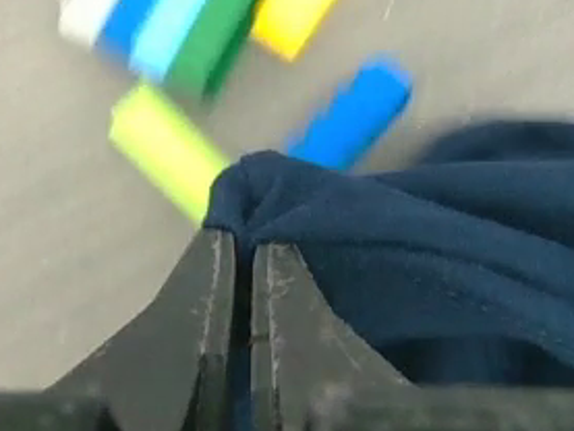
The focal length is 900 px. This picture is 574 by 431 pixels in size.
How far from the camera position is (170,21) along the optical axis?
1.325ft

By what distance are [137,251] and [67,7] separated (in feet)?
0.43

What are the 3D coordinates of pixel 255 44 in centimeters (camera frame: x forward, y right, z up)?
(43.2, -1.6, 8.4)

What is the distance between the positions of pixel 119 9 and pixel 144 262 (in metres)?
0.12

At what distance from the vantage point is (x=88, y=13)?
40.9 centimetres

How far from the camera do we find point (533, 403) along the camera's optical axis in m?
0.04

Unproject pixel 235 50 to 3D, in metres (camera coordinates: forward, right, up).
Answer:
(0.422, -0.025, 0.079)

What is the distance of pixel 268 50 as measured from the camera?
431 mm

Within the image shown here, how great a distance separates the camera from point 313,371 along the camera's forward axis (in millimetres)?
87

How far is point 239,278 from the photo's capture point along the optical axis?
11.9 centimetres

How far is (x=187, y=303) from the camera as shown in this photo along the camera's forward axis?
0.11m

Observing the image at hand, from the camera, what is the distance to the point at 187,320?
100mm

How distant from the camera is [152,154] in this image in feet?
1.36

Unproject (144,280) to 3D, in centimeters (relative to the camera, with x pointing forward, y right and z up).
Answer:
(42.1, -6.7, -3.0)

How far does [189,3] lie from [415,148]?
0.408 feet
